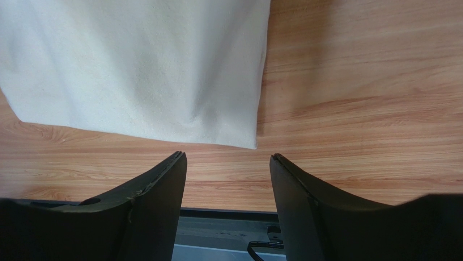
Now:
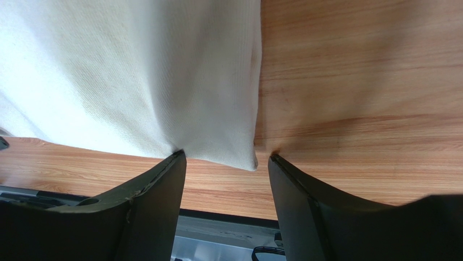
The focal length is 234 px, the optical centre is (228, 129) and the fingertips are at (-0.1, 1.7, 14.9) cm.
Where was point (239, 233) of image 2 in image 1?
[234, 232]
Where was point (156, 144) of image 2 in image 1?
[179, 126]
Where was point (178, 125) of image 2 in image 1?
[201, 107]
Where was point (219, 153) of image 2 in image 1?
[229, 135]
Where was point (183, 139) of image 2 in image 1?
[203, 120]
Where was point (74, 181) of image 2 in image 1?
[79, 183]
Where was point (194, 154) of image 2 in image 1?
[208, 138]
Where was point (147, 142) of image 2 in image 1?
[172, 125]
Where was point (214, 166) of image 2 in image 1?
[220, 153]
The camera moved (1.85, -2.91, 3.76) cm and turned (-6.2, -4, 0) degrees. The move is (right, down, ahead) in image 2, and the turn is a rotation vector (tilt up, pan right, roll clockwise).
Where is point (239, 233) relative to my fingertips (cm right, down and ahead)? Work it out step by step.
Same point in image 1: (234, 232)
Lens distortion: small
With the camera's turn undone = (234, 232) rotated by (6.2, 4, 0) degrees = (250, 203)
Shift in y = 203 - 233 = -30 px
Pixels from centre = 203 - 129 = 74 px
Depth = (focal length * move down - pixels from centre * move ahead) / shift = (234 * (-2.91) - 74 * 3.76) / (-30) = (-680.94 - 278.24) / (-30) = -959.18 / (-30) = 32.0 cm
Right of the camera = (x - centre x) * depth / focal length = (239 - 228) * 32.0 / 234 = 1.5 cm
Down from the camera = (y - centre y) * depth / focal length = (233 - 129) * 32.0 / 234 = 14.2 cm
From the fingertips = (right, down, depth) - fingertips = (1.5, 14.2, 32.0) - (-0.1, 1.7, 14.9) = (1.6, 12.5, 17.1) cm
Would the fingertips close on that exact spot? no
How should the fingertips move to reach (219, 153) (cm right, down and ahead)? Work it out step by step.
Same point in image 1: (229, 135)
Lens distortion: small
With the camera's turn undone = (229, 135) rotated by (6.2, 4, 0) degrees = (245, 110)
Shift in y = 110 - 153 = -43 px
Pixels from centre = 110 - 129 = -19 px
Depth = (focal length * move down - pixels from centre * move ahead) / shift = (234 * (-2.91) - (-19) * 3.76) / (-43) = (-680.94 - (-71.44)) / (-43) = -609.5 / (-43) = 14.2 cm
Right of the camera = (x - centre x) * depth / focal length = (219 - 228) * 14.2 / 234 = -0.5 cm
Down from the camera = (y - centre y) * depth / focal length = (153 - 129) * 14.2 / 234 = 1.5 cm
From the fingertips = (right, down, depth) - fingertips = (-0.5, 1.5, 14.2) - (-0.1, 1.7, 14.9) = (-0.4, -0.2, -0.7) cm
Would the fingertips close on that exact spot? yes
